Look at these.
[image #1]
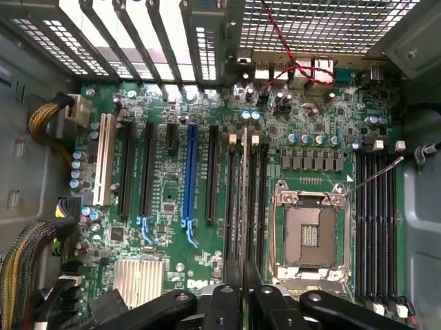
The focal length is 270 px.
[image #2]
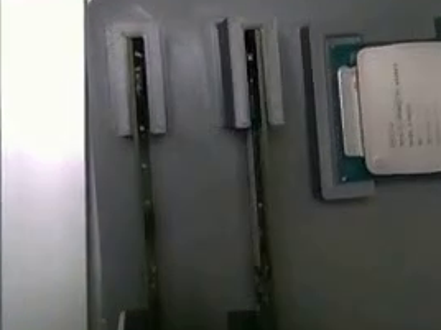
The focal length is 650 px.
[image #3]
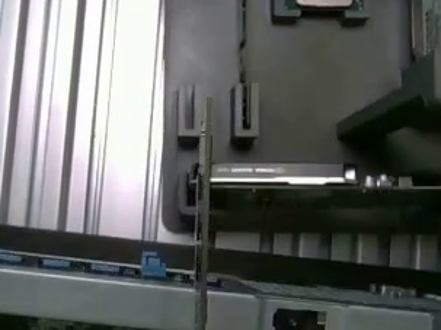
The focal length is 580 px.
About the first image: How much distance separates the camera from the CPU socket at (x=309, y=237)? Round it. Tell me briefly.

It's about 26 centimeters away.

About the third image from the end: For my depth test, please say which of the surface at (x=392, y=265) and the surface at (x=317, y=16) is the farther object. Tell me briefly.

The surface at (x=392, y=265) sits farther back.

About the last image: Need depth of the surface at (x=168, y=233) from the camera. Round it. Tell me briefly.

Its depth is about 38 centimeters.

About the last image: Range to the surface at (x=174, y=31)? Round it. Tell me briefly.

Roughly 39 centimeters.

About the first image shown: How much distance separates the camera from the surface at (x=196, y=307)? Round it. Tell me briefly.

9 centimeters or so.

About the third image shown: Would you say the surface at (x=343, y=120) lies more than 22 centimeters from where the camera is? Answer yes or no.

yes

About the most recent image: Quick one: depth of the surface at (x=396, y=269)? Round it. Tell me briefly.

The surface at (x=396, y=269) sits about 39 centimeters away.

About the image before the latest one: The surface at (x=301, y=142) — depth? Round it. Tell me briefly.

22 centimeters, roughly.

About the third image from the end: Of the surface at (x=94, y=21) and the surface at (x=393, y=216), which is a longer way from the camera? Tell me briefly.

The surface at (x=393, y=216) sits farther back.

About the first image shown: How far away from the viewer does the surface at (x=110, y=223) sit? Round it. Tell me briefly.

About 26 centimeters.

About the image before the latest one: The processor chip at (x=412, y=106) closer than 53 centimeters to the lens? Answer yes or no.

yes

